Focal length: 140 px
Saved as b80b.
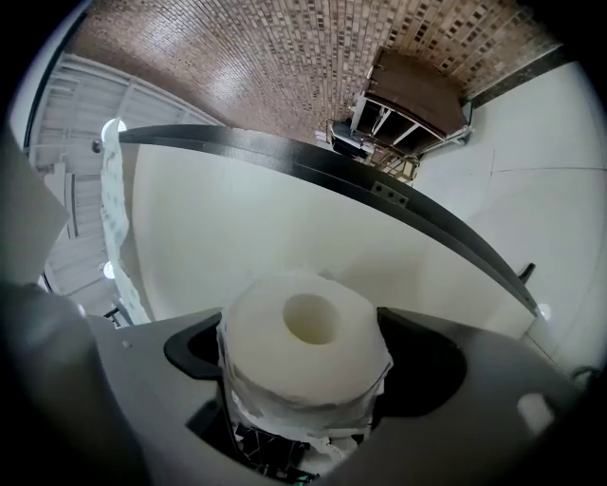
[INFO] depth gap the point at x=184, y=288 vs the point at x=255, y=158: 76 millimetres
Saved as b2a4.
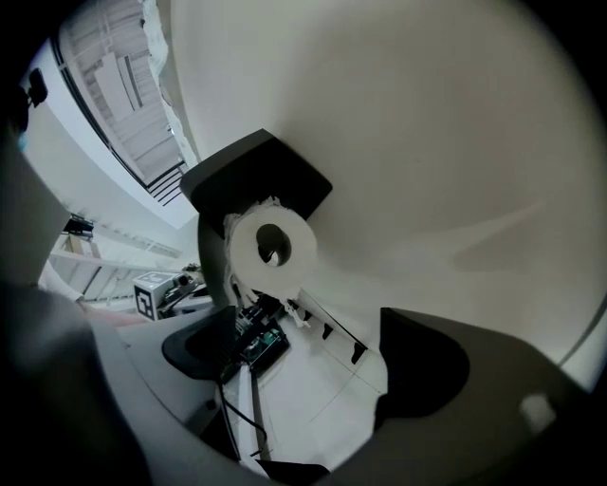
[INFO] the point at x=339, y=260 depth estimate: 251 millimetres
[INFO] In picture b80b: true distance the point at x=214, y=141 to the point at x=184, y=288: 250 millimetres
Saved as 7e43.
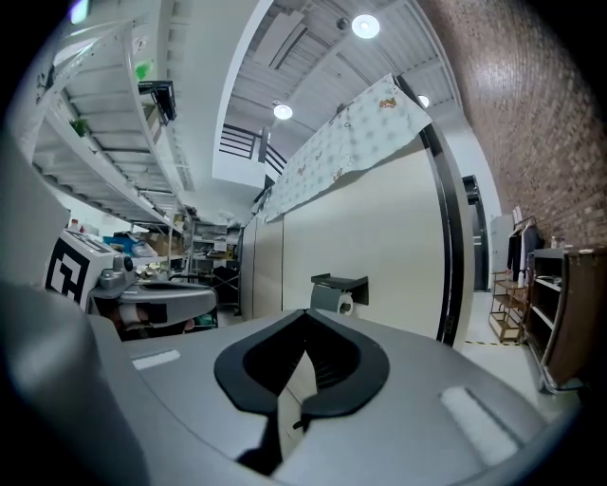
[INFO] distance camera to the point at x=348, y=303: 423 millimetres
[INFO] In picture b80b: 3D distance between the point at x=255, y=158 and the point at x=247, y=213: 62 millimetres
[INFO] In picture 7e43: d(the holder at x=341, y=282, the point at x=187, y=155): 2854 millimetres
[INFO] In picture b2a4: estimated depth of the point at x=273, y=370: 1262 millimetres
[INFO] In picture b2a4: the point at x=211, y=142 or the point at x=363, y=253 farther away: the point at x=211, y=142
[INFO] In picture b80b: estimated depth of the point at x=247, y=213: 153 millimetres
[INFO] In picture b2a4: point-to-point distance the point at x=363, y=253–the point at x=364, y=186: 99 millimetres
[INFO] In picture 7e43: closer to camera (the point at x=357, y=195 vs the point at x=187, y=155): the point at x=357, y=195
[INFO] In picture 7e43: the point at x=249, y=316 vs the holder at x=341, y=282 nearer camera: the holder at x=341, y=282
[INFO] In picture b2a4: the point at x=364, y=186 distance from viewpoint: 120 millimetres
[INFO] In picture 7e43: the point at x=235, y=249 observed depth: 3356 millimetres
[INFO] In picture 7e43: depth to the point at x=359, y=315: 444 millimetres
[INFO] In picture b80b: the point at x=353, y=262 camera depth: 145 millimetres
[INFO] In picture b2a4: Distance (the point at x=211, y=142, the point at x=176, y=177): 3649 millimetres
